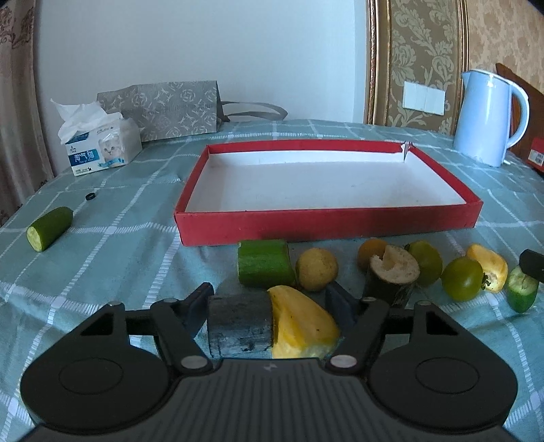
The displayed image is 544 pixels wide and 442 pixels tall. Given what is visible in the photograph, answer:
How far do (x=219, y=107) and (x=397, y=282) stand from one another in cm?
53.8

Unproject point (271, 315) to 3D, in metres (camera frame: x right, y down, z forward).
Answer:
(0.001, 0.042, 0.114)

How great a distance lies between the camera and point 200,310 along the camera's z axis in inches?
4.71

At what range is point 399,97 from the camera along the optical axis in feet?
2.127

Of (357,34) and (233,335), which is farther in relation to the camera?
(357,34)

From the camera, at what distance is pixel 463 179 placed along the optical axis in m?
0.343

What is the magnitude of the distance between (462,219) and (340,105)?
0.666 metres

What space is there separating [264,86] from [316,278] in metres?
0.734

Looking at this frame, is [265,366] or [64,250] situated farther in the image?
[64,250]

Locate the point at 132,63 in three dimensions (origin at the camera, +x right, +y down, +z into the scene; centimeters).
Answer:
(-46.5, -55.2, 63.4)

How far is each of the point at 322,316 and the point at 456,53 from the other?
0.972 m

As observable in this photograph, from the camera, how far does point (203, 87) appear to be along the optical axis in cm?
45.7

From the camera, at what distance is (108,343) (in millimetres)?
59

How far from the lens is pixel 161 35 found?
23.39 inches

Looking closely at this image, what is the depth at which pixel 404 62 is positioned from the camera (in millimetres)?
583

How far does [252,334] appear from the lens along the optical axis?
0.109m

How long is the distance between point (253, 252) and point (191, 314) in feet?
0.200

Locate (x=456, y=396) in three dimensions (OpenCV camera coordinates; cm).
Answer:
(4.4, 4.0, 3.7)

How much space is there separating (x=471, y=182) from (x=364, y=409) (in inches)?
18.03

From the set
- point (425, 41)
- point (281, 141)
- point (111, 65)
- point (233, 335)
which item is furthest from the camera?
point (111, 65)

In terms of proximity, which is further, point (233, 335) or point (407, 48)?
point (407, 48)

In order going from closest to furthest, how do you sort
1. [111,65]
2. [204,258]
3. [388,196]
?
[204,258]
[388,196]
[111,65]

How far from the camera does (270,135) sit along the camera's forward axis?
0.493 m
